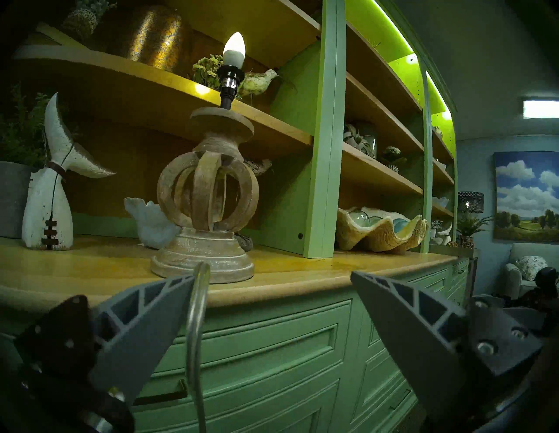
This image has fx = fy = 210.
Of the spot at pixel <299, 346> and the spot at pixel <255, 233>, which one is farther from the camera? the spot at pixel <255, 233>
depth of the spot at pixel <84, 286>
(Unit: centimetres) 16.4 cm
Depth to the spot at pixel <215, 281>, please. (Unit: centimetres) 23.6 cm
The spot at pixel <91, 100> and the spot at pixel <136, 190>: which is further from the camera? the spot at pixel <136, 190>
Does the spot at pixel <218, 243> lie beyond 18 cm of the camera? Return a boolean. true
From the spot at pixel <218, 243>, how far is the spot at pixel <255, 233> (centimetres)? 46.6 cm
